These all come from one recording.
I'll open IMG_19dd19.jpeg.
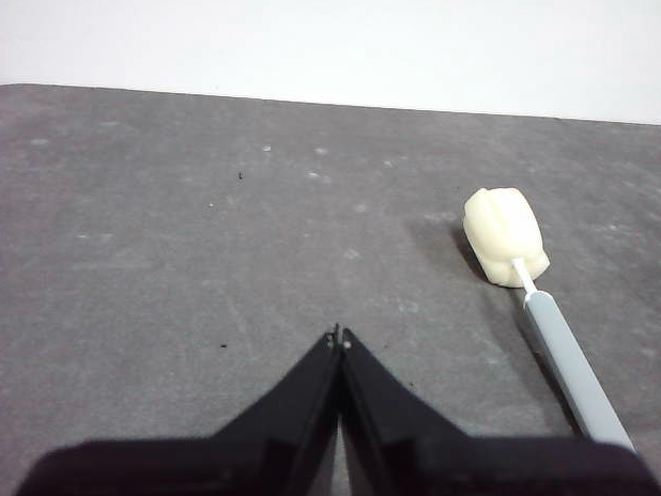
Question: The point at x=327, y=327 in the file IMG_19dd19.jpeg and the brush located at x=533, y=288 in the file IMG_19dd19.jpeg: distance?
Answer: Approx. 147 mm.

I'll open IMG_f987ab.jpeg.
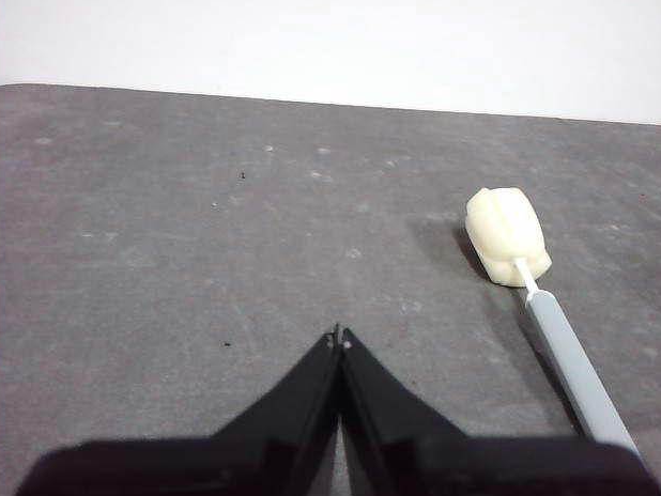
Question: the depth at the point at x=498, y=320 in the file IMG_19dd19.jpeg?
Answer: Approx. 337 mm.

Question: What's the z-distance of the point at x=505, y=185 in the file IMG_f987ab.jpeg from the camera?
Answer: Approx. 551 mm.

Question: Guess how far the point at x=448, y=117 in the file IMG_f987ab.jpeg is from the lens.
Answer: Approx. 751 mm.

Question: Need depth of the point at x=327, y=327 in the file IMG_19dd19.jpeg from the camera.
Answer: Approx. 313 mm.

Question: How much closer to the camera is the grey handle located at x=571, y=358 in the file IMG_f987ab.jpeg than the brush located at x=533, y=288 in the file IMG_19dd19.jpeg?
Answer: 53 mm.

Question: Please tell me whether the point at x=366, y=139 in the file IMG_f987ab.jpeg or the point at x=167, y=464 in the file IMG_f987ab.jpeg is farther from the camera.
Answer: The point at x=366, y=139 in the file IMG_f987ab.jpeg.

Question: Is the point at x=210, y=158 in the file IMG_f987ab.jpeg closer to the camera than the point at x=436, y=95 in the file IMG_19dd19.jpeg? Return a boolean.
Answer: True

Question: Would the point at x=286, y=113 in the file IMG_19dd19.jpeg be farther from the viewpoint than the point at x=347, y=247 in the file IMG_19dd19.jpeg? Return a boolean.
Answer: True

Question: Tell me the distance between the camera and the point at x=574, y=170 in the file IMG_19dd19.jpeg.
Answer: Approx. 610 mm.

